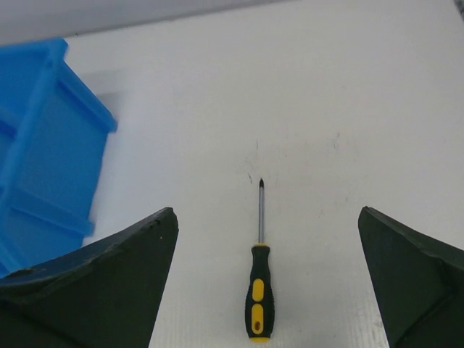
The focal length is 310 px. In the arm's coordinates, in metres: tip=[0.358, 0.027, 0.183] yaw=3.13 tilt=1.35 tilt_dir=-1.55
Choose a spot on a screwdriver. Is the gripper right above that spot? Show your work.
Screwdriver: at (259, 300)
Going straight down, the gripper lands at: (294, 272)
Offset right in the image: about -0.029 m
Offset up in the image: about -0.026 m
Image right, in the arm's axes = (cos(yaw), sin(yaw)) = (cos(3.13), sin(3.13)) = (-1.000, 0.012)
Image up, in the arm's axes = (-sin(yaw), cos(yaw)) = (-0.012, -1.000)
Move = offset right * image right + offset up * image up = -0.029 * (-1.000, 0.012) + (-0.026) * (-0.012, -1.000) = (0.029, 0.026) m
New position = tip + move = (0.358, 0.027) + (0.029, 0.026) = (0.387, 0.053) m
Length of the move = sqrt(0.029^2 + 0.026^2) = 0.039 m
Lined up (within 0.02 m)? 0.039 >= 0.02, so no
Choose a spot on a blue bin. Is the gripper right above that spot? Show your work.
Blue bin: at (39, 123)
Going straight down, the gripper lands at: (294, 272)
Offset right in the image: about -0.217 m
Offset up in the image: about 0.116 m
Image right, in the arm's axes = (cos(yaw), sin(yaw)) = (cos(3.13), sin(3.13)) = (-1.000, 0.012)
Image up, in the arm's axes = (-sin(yaw), cos(yaw)) = (-0.012, -1.000)
Move = offset right * image right + offset up * image up = -0.217 * (-1.000, 0.012) + 0.116 * (-0.012, -1.000) = (0.216, -0.119) m
New position = tip + move = (0.358, 0.027) + (0.216, -0.119) = (0.574, -0.092) m
Length of the move = sqrt(0.216^2 + (-0.119)^2) = 0.247 m
Lined up (within 0.02 m)? 0.247 >= 0.02, so no
